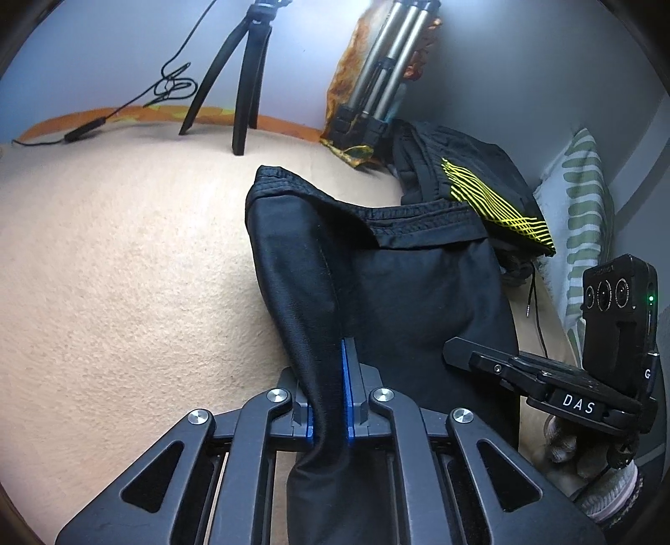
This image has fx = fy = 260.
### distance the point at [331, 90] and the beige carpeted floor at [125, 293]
approx. 0.329 m

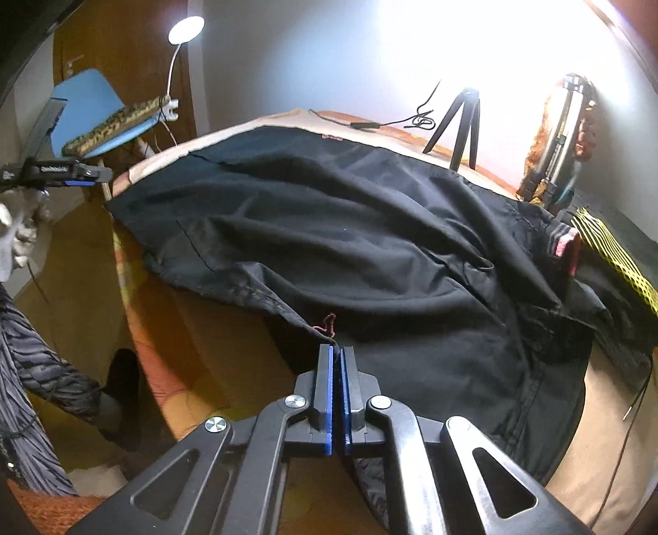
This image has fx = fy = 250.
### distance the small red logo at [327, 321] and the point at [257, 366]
approx. 0.061 m

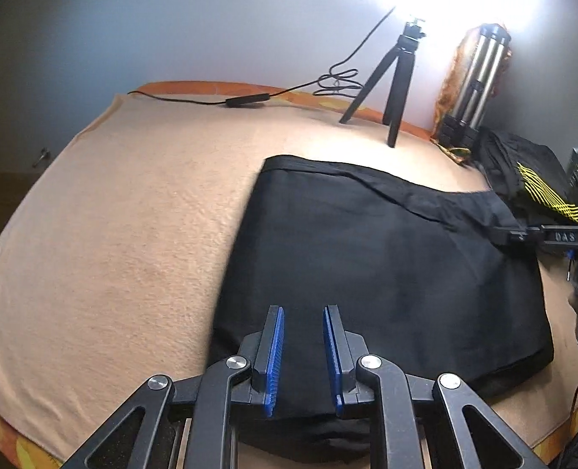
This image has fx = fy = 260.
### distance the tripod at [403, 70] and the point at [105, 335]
approx. 0.428 m

